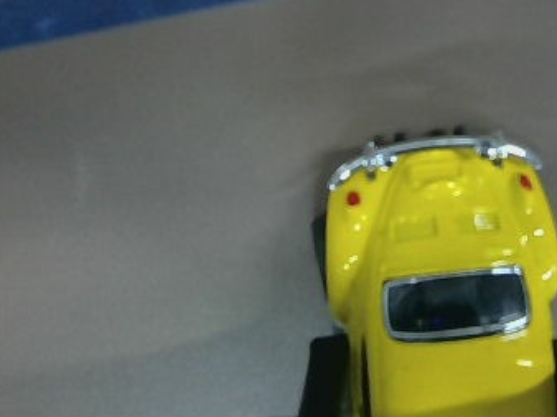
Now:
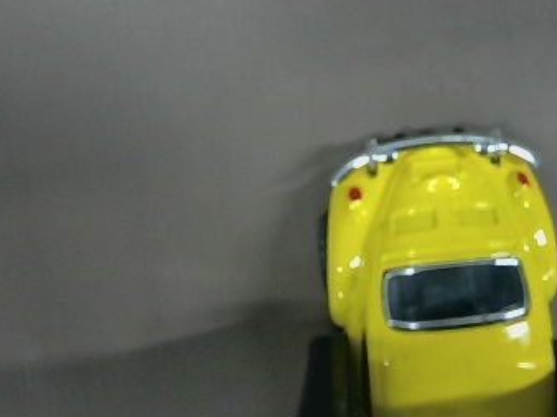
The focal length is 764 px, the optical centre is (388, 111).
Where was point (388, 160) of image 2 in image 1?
moved
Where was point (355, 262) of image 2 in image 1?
moved
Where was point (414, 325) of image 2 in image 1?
moved
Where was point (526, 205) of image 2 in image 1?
moved
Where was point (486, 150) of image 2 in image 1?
moved
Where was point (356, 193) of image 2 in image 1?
moved
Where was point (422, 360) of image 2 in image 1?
moved
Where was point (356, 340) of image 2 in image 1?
moved
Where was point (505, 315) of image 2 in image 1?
moved
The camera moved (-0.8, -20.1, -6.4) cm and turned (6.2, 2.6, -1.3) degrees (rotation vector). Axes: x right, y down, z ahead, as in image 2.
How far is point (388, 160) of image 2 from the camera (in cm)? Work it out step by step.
In image 1: it moved, so can't triangulate
Depth by eye: about 15.3 cm
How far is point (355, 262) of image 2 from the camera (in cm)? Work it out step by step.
In image 1: it moved, so can't triangulate
Depth by eye: about 14.5 cm
